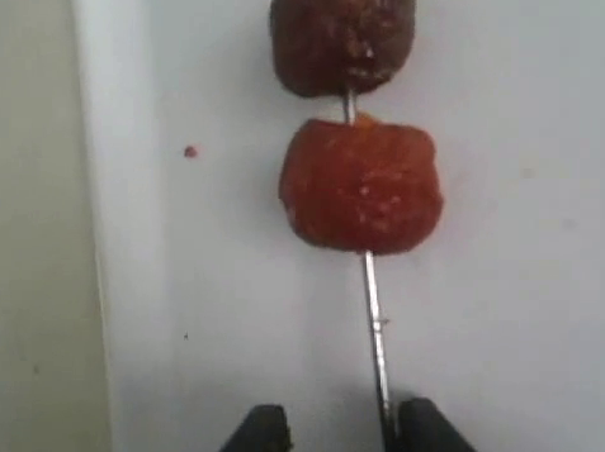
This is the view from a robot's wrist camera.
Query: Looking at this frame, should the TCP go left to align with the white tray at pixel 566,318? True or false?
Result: false
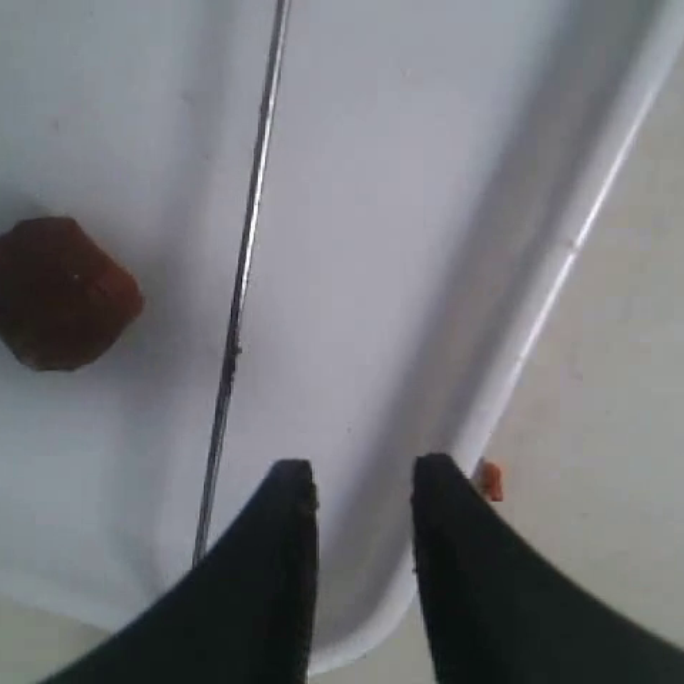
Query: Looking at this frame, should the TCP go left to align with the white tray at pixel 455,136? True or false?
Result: false
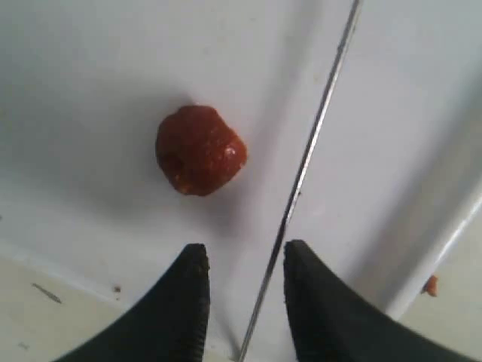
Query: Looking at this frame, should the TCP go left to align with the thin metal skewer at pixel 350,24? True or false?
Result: false
